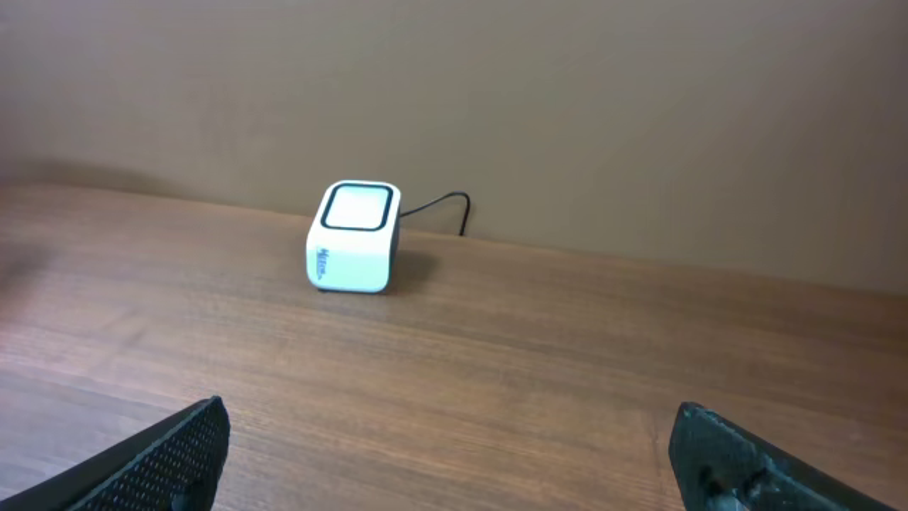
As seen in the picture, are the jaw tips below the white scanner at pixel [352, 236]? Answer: yes
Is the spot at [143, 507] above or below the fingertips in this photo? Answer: below
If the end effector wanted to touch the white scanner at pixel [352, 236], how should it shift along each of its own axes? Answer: left 10.5 cm, down 11.3 cm, forward 37.7 cm
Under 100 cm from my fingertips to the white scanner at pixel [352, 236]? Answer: yes
